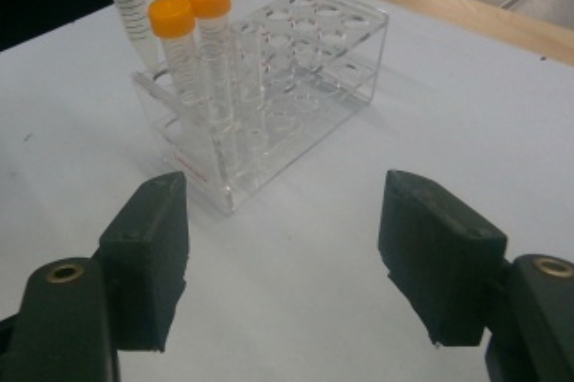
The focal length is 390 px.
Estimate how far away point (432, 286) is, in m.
0.084
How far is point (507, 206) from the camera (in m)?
0.242
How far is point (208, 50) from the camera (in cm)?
20.8
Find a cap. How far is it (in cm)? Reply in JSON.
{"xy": [167, 22], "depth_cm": 17.8}
